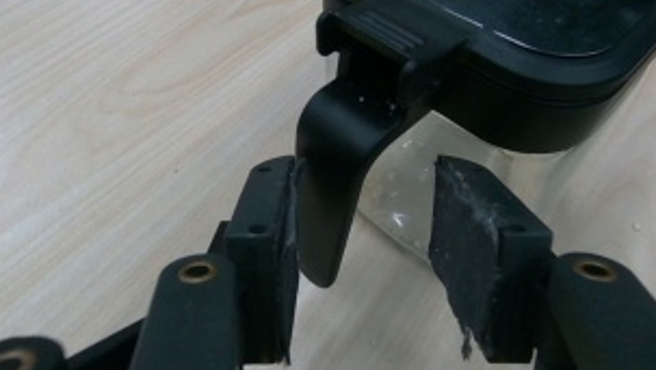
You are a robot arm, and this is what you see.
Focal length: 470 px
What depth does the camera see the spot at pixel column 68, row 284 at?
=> 6.0 in.
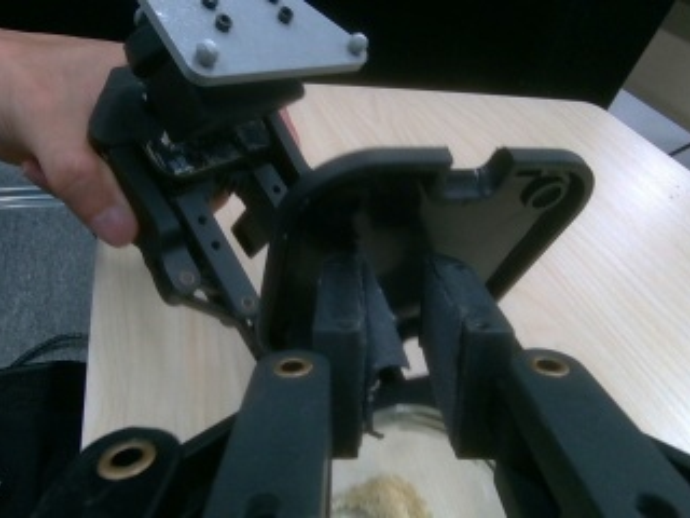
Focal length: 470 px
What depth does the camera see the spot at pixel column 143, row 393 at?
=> 8.5 in.
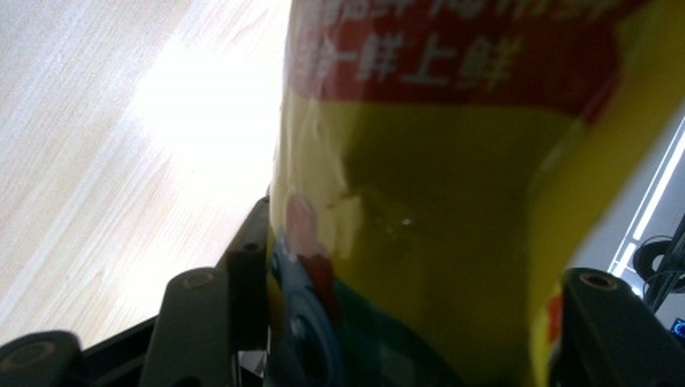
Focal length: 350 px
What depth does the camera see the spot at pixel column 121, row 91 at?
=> 7.7 in.
